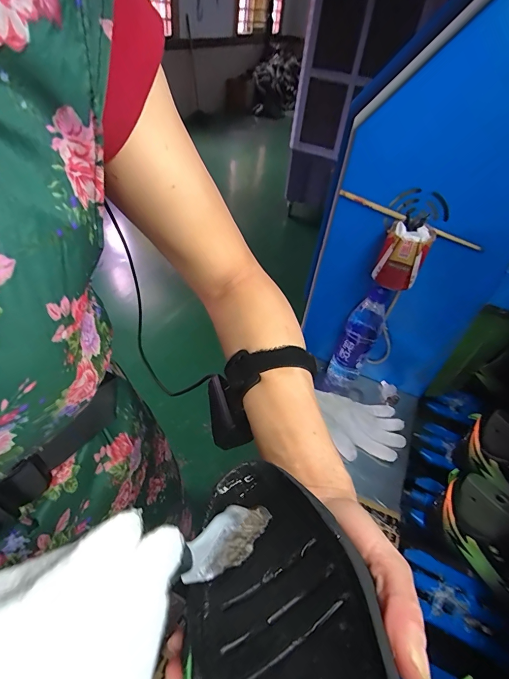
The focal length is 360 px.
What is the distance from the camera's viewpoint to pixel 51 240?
177 millimetres

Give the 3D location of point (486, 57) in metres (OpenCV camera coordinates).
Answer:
(0.333, -0.401, 0.570)

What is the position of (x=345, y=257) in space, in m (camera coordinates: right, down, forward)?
(0.165, -0.145, 0.681)

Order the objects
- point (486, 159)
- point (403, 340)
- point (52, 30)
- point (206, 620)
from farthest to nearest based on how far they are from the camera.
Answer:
point (403, 340)
point (486, 159)
point (206, 620)
point (52, 30)

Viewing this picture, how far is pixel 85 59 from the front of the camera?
173 millimetres

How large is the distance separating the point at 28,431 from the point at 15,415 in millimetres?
24

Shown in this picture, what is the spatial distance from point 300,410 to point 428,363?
555mm

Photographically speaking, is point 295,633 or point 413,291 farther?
point 413,291

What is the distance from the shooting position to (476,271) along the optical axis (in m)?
0.599

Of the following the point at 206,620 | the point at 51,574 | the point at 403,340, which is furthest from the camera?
the point at 403,340

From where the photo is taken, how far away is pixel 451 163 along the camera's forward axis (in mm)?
696

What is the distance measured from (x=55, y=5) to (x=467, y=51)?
2.239 feet

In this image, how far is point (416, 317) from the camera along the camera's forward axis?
2.298ft

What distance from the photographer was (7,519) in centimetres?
24.0

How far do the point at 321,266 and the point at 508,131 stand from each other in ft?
1.068

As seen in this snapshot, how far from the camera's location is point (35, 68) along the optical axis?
0.155 m

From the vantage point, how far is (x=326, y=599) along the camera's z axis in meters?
0.166

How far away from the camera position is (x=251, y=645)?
0.551 ft

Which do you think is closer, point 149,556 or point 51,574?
point 51,574

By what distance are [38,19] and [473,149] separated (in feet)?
2.231

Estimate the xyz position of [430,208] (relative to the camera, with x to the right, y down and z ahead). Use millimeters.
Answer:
(265, -194, 573)

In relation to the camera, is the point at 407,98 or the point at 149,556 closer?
the point at 149,556

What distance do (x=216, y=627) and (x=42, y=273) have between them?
20.3 centimetres
